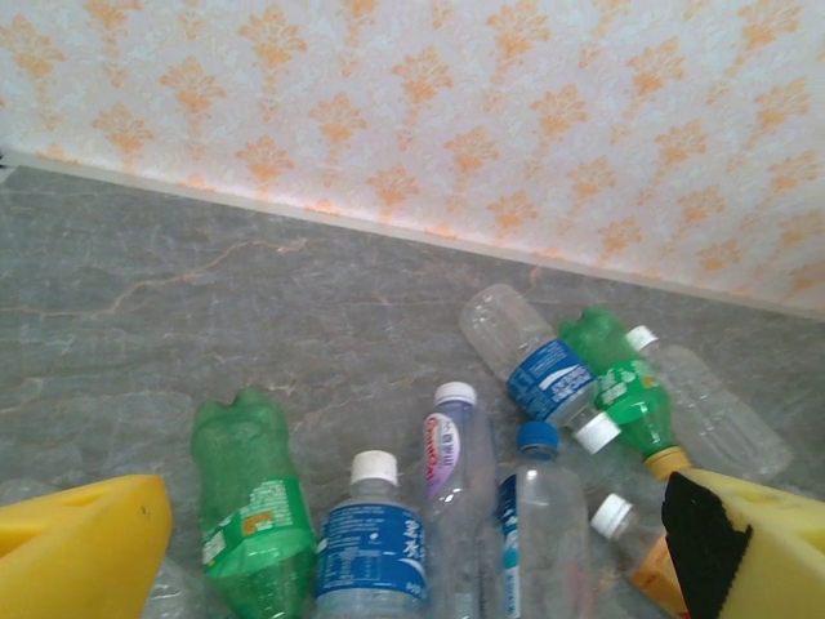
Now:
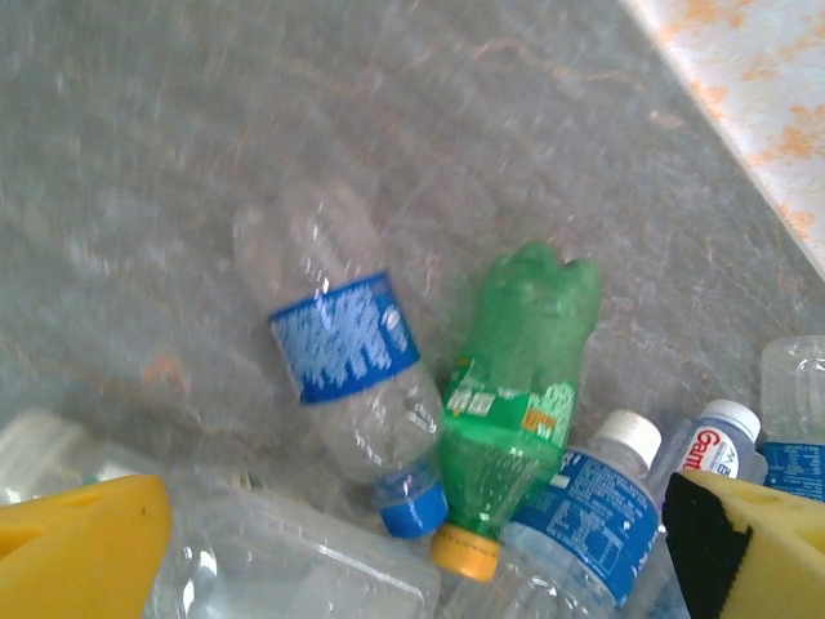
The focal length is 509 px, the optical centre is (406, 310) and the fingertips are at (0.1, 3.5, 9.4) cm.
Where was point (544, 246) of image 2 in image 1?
[211, 403]
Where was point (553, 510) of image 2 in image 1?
[324, 569]
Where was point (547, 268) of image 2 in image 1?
[220, 415]
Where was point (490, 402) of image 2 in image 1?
[222, 537]
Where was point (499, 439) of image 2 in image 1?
[238, 556]
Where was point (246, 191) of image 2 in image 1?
out of view
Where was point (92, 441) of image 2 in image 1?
out of view
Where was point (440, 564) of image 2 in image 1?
out of view
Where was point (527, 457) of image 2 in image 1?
[274, 549]
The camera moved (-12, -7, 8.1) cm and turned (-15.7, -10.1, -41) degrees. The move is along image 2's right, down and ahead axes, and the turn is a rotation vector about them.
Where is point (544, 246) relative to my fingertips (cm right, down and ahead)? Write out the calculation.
Same point in image 1: (211, 403)
Lens distortion: small
Corrected for the turn = (211, 403) rotated by (15.7, 10.1, 41) degrees = (334, 157)
Disparity in x = 334 - 544 = -210 px
Pixels from centre = 334 - 406 = -72 px
Depth = (focal length * move right - pixels from centre * move ahead) / disparity = (509 * (-12) - (-72) * 8.1) / (-210) = (-6108 - (-583.2)) / (-210) = -5524.8 / (-210) = 26.3 cm
Right of the camera = (x - centre x) * depth / focal length = (544 - 406) * 26.3 / 509 = 7.1 cm
Down from the camera = (y - centre y) * depth / focal length = (246 - 310) * 26.3 / 509 = -3.3 cm
Offset = (right, down, depth) - fingertips = (7.1, -3.3, 26.3) - (0.1, 3.5, 9.4) = (7.0, -6.8, 16.9) cm
Between the fingers? no
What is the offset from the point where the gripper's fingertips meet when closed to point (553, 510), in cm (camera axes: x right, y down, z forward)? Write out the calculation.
Same point in image 1: (324, 569)
Lens distortion: small
Corrected for the turn = (324, 569) rotated by (15.7, 10.1, 41) degrees = (322, 343)
Disparity in x = 322 - 553 = -231 px
Pixels from centre = 322 - 406 = -84 px
Depth = (focal length * move right - pixels from centre * move ahead) / disparity = (509 * (-12) - (-84) * 8.1) / (-231) = (-6108 - (-680.4)) / (-231) = -5427.6 / (-231) = 23.5 cm
Right of the camera = (x - centre x) * depth / focal length = (553 - 406) * 23.5 / 509 = 6.8 cm
Down from the camera = (y - centre y) * depth / focal length = (510 - 310) * 23.5 / 509 = 9.2 cm
Offset = (right, down, depth) - fingertips = (6.8, 9.2, 23.5) - (0.1, 3.5, 9.4) = (6.7, 5.7, 14.1) cm
Between the fingers? no
